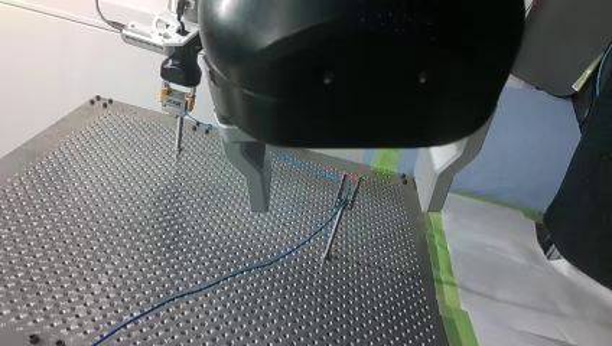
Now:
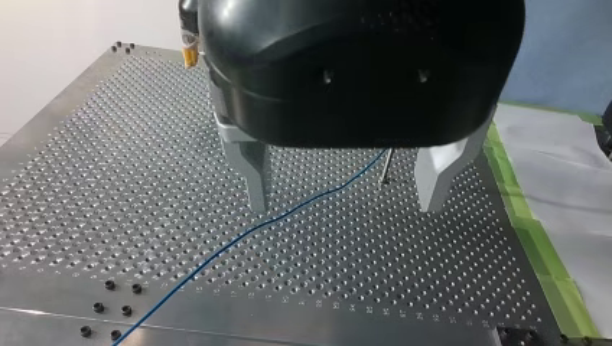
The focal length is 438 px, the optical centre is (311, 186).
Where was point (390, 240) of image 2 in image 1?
[321, 317]
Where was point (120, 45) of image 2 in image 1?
[99, 99]
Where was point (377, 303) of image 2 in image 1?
out of view
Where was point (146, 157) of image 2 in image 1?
[99, 212]
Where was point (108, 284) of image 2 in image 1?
[32, 338]
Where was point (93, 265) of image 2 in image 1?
[21, 317]
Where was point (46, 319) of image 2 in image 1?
out of view
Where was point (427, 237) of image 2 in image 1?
[357, 318]
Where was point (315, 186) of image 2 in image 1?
[258, 257]
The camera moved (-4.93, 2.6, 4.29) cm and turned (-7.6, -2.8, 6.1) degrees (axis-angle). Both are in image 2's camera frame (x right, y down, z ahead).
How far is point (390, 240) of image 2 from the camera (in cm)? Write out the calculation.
Same point in image 1: (321, 317)
Lens distortion: small
With the camera's turn undone = (321, 317) rotated by (7.6, 2.8, -6.1) degrees = (352, 253)
Parallax in x = 352 - 390 = -38 px
Pixels from centre = 352 - 311 = 41 px
Depth = (focal length * move right - pixels from centre * move ahead) / parallax = (438 * (-4.93) - 41 * 4.29) / (-38) = (-2159.34 - 175.89) / (-38) = -2335.23 / (-38) = 61.5 cm
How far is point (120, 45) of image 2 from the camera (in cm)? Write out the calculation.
Same point in image 1: (99, 99)
Lens distortion: small
With the camera's turn undone = (99, 99) rotated by (7.6, 2.8, -6.1) degrees = (107, 62)
Parallax in y = 62 - 45 = 17 px
Pixels from centre = 62 - 186 = -124 px
Depth = (focal length * move down - pixels from centre * move ahead) / parallax = (438 * 2.6 - (-124) * 4.29) / 17 = (1138.8 - (-531.96)) / 17 = 1670.76 / 17 = 98.3 cm
